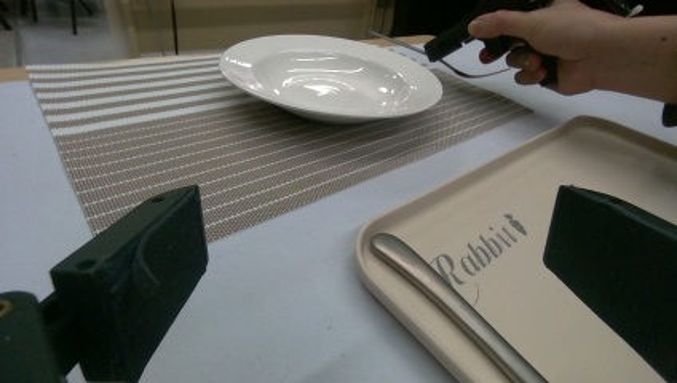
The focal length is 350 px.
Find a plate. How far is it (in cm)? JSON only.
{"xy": [332, 75], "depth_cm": 39.5}
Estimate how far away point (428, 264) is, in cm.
19.5
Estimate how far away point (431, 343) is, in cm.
14.9
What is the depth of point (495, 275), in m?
0.195
